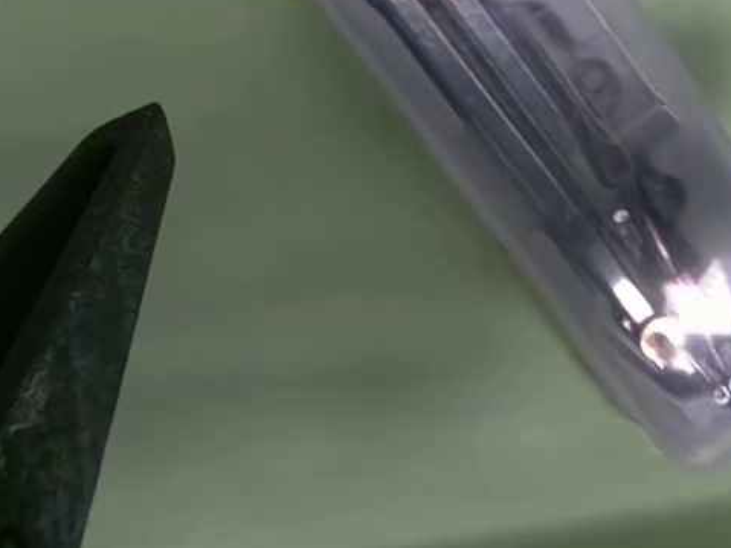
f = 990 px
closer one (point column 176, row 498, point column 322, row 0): point column 322, row 0
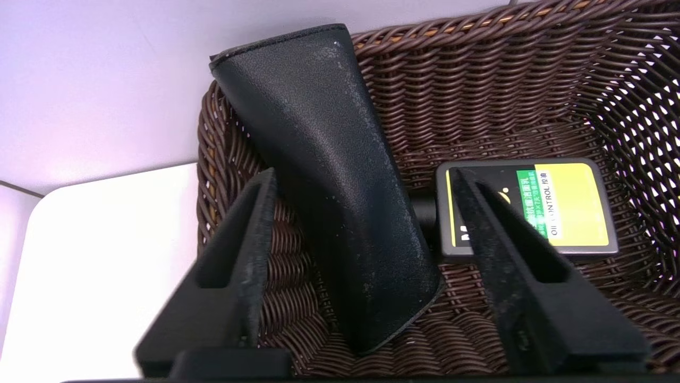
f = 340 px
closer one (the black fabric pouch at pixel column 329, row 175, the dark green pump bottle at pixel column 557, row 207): the black fabric pouch
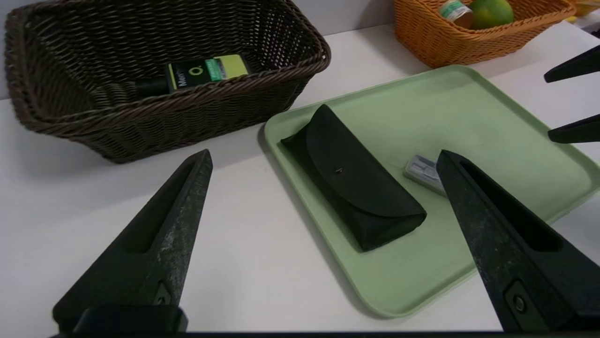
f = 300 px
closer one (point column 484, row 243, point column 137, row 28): point column 484, row 243
